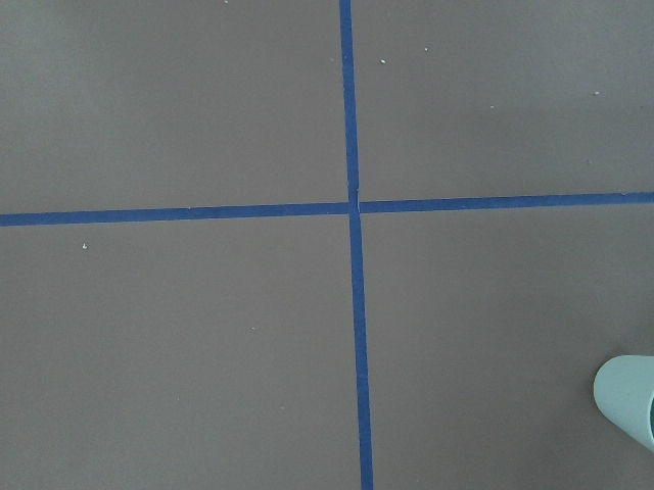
> depth from camera for the surface at x=195, y=376
Measure in millimeters. Number only.
396
> How far into the scene is the surface at x=127, y=271, counting from the camera (millimeters)? Number only.
400
> The surface at x=145, y=182 — depth (millimeters)? Number only.
406
> Give me the depth of the surface at x=539, y=361. Measure in millimeters. Number only.
406
> How far away from the viewer does the surface at x=275, y=149 sit (millimeters)? Number only.
412
> Camera-to-surface at x=224, y=99 range (millimeters)? Number only.
413
